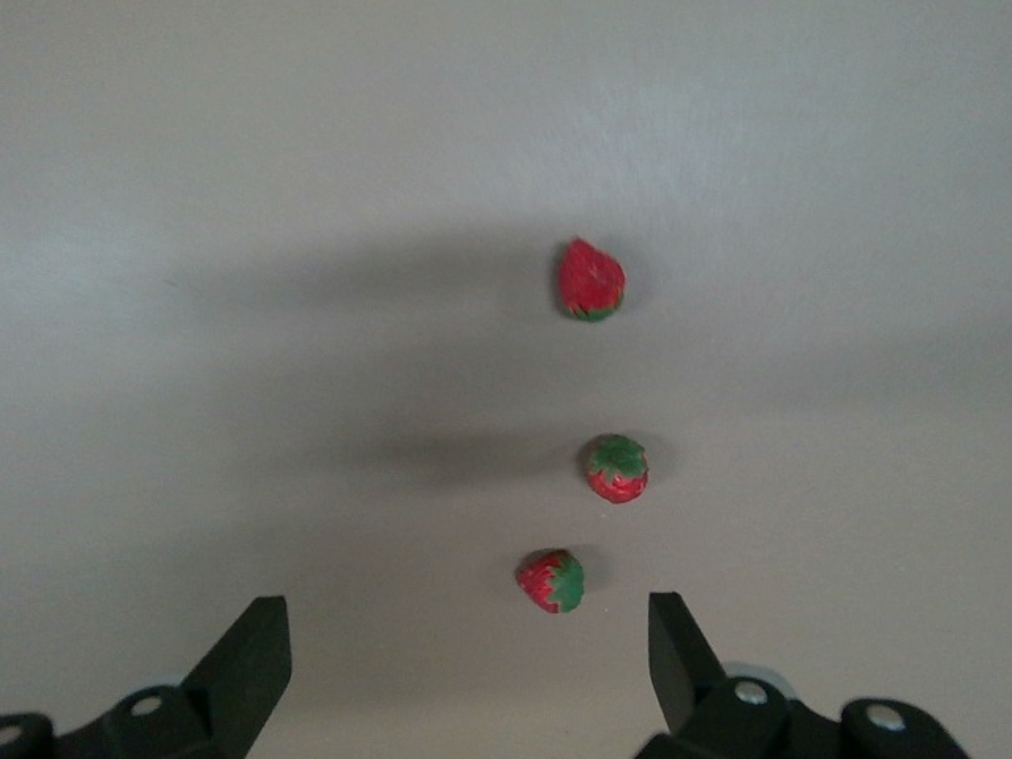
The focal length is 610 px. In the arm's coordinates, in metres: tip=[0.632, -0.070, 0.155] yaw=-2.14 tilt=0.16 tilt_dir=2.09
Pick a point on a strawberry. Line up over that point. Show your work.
Strawberry: at (592, 277)
Spot straight below the gripper: (510, 413)
Offset right in the picture ≈ 0.040 m
Offset up in the picture ≈ 0.074 m
Picture right, in the arm's axes = (cos(yaw), sin(yaw)) = (cos(-2.14), sin(-2.14)) = (-0.539, -0.842)
Picture up, in the arm's axes = (-sin(yaw), cos(yaw)) = (0.842, -0.539)
Move = offset right × picture right + offset up × picture up = 0.040 × (-0.539, -0.842) + 0.074 × (0.842, -0.539) = (0.041, -0.074) m
New position = tip + move = (0.632, -0.070) + (0.041, -0.074) = (0.673, -0.144) m
Distance to move = √(0.041² + (-0.074)²) = 0.085 m
Lined up to begin with (within 0.02 m)? 0.085 ≥ 0.02, so no
